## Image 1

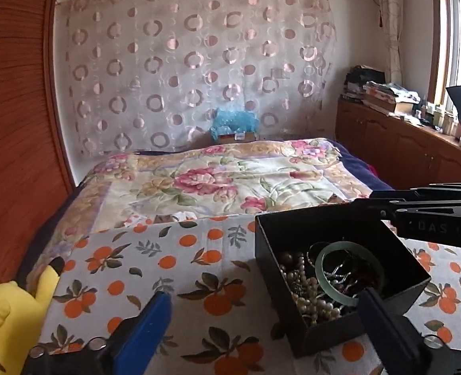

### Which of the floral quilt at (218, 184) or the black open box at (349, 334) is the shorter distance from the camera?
the black open box

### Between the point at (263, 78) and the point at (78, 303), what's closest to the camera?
the point at (78, 303)

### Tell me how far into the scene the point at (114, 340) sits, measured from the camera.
approx. 6.8 cm

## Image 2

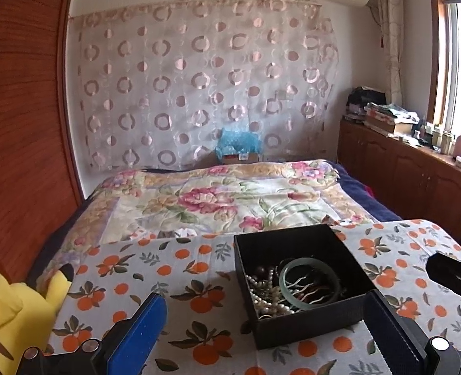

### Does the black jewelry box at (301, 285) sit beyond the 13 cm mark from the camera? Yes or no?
yes

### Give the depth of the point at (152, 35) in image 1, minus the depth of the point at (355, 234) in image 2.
122.5 cm

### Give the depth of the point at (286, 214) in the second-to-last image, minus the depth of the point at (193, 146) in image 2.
-186.8 cm

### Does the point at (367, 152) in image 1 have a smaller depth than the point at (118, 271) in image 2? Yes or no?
no

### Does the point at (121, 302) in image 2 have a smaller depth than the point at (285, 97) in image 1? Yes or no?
yes

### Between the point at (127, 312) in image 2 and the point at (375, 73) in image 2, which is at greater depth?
the point at (375, 73) in image 2

